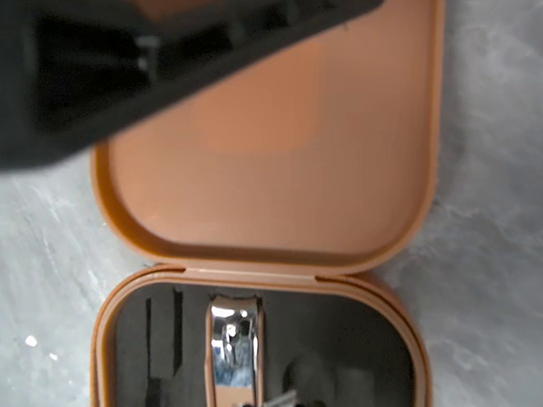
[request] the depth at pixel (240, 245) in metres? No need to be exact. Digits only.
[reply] 0.12
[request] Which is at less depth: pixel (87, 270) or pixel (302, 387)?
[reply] pixel (302, 387)
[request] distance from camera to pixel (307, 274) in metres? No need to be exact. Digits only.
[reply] 0.12
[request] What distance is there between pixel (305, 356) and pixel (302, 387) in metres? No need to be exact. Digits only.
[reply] 0.01
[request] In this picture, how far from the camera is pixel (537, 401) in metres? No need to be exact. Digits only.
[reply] 0.12
